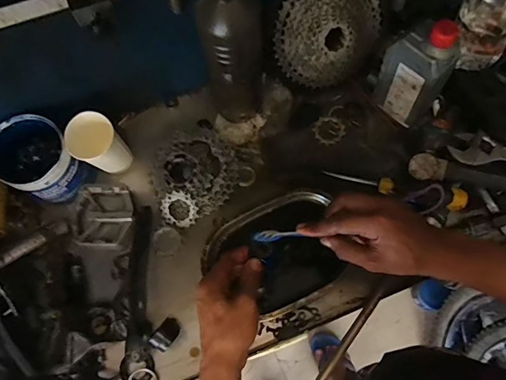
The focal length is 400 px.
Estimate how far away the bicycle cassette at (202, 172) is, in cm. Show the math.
Edge pixels: (197, 128), (196, 222)
True span ≈ 14.5 cm
Apparent span = √((197 - 196)² + (222 - 128)²) = 94 px
Depth = focal length × true span / apparent span = 400 × 14.5 / 94 = 61.7 cm
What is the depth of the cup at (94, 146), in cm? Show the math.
Edge pixels: (65, 127), (133, 161)
True span ≈ 11.3 cm
Apparent span = √((133 - 65)² + (161 - 127)²) = 76 px
Depth = focal length × true span / apparent span = 400 × 11.3 / 76 = 59.5 cm
